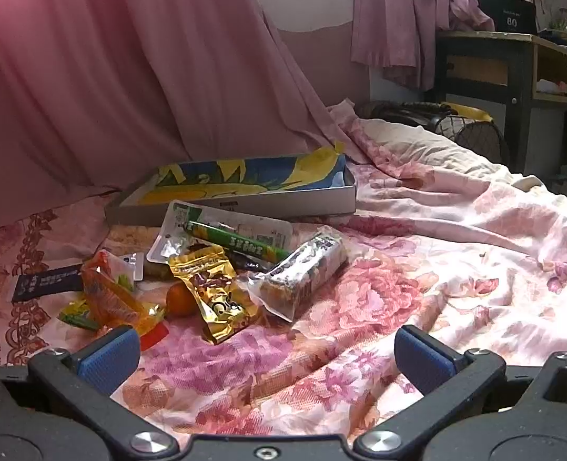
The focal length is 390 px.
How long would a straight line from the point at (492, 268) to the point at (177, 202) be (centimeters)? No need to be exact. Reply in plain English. The segment joining the point at (492, 268) and the point at (177, 202) has a length of 39 cm.
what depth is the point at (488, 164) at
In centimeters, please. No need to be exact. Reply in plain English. The point at (488, 164) has a depth from the camera of 57 cm.
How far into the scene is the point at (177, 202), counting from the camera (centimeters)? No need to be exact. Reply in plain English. Measured from the camera, the point at (177, 202) is 48 cm away.
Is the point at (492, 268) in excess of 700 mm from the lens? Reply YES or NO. NO
